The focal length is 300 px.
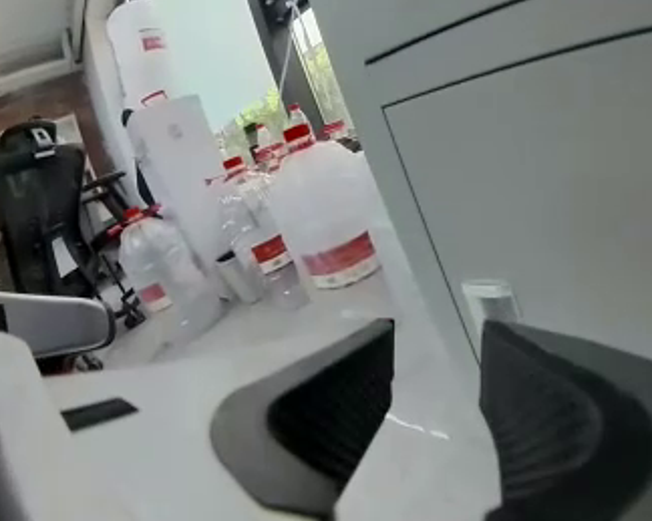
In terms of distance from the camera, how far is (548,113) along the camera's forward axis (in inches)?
4.26

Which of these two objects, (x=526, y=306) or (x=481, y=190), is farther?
(x=526, y=306)

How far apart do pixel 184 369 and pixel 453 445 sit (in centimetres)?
93.3

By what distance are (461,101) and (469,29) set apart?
1.59 inches

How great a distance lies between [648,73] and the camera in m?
0.064

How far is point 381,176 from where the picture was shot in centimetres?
21.4

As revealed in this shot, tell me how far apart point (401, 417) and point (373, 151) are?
1.541 ft

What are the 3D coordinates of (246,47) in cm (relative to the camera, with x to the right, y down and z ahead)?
(-49.1, -105.5, 140.2)

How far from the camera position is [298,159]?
672 mm

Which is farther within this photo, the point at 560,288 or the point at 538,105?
the point at 560,288

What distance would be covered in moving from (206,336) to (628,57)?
1.370 metres

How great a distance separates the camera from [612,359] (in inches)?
2.26

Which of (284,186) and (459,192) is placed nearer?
(459,192)

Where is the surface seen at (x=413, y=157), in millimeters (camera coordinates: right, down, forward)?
(54, -65, 183)

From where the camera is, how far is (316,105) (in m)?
1.239

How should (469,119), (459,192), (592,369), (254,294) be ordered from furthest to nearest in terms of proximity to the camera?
(254,294) > (459,192) > (469,119) > (592,369)

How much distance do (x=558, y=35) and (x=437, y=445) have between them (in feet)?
1.732

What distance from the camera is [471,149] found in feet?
0.494

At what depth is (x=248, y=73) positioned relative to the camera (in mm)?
1474

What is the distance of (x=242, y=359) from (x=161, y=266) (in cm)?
49.6

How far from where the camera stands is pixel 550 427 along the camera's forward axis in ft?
0.215

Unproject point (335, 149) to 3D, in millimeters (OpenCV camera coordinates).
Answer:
(11, -242, 662)

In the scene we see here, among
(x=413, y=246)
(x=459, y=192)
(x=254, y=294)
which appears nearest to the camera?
(x=459, y=192)
